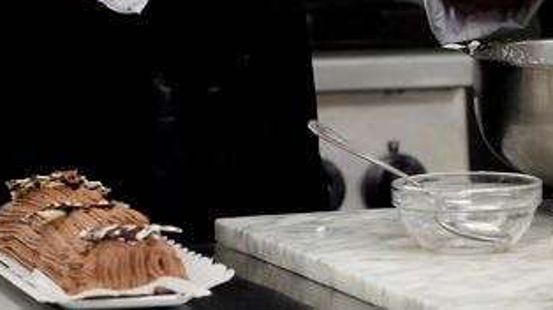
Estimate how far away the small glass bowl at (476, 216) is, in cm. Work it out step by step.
Opposite edges: (392, 203), (540, 203)
Actual size across the view: about 11.4 cm
Size in pixels = 540 - 392 = 148 px
Focal length: about 2740 px
Depth = focal length * actual size / size in pixels = 2740 * 11.4 / 148 = 211.1 cm
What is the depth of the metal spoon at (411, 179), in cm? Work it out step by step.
Opposite edges: (309, 122), (506, 245)
Actual size across the view: about 18.0 cm
Size in pixels = sqrt((506 - 309)^2 + (245 - 122)^2) = 232 px
Depth = focal length * actual size / size in pixels = 2740 * 18.0 / 232 = 212.6 cm
